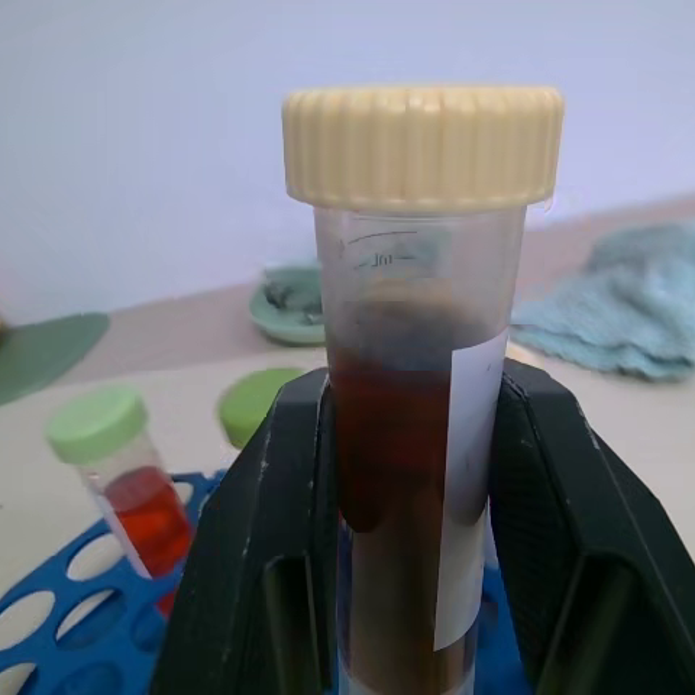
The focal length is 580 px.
Width of the light green cap located at (106, 419) greater than 2 centimeters?

yes

Hey, which is nearer the camera, the cream cap located at (461, 148) or the light green cap located at (106, 419)?

cream cap

What would you say the width of the cream cap located at (461, 148) is in centimeters? Leave out the unit.

1.3

